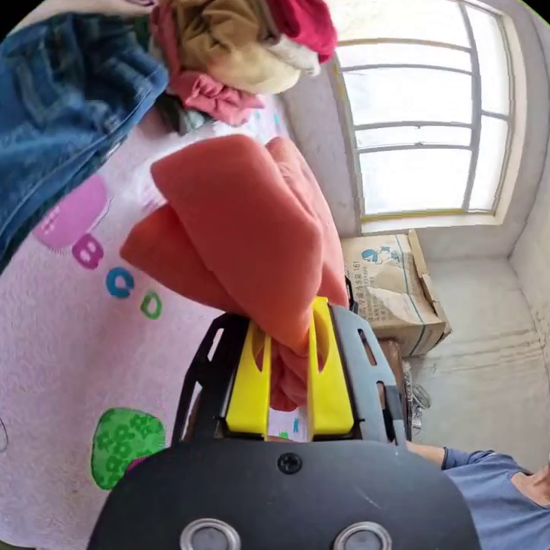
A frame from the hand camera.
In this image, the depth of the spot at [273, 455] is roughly 4.3 cm.
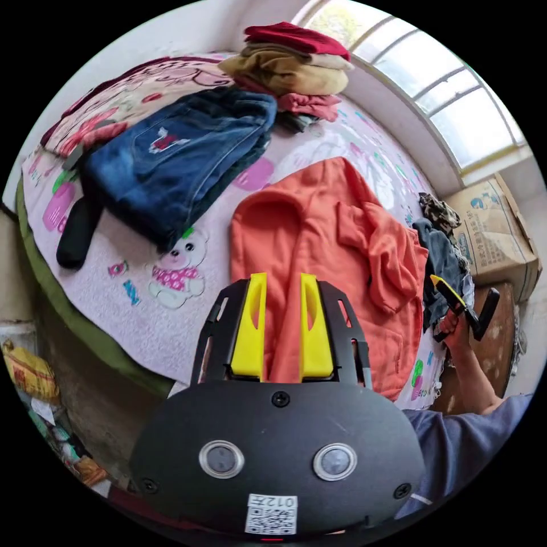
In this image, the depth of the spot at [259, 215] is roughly 30.1 cm.
